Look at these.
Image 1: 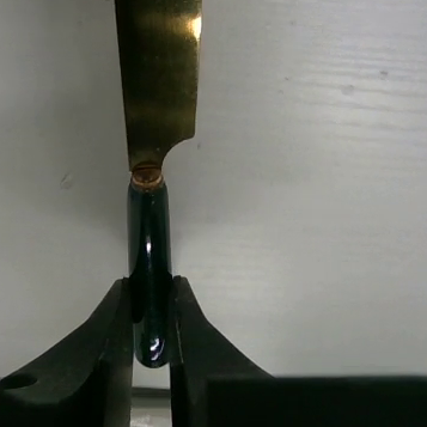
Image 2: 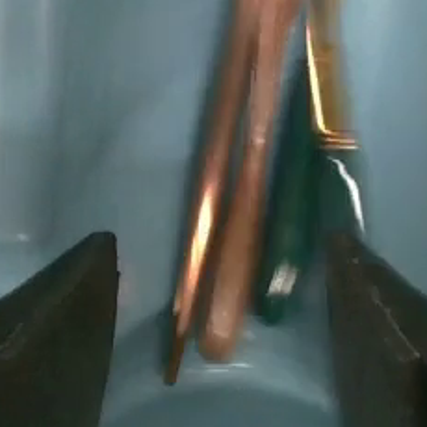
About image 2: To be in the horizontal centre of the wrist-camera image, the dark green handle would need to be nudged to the left.
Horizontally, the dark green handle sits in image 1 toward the left.
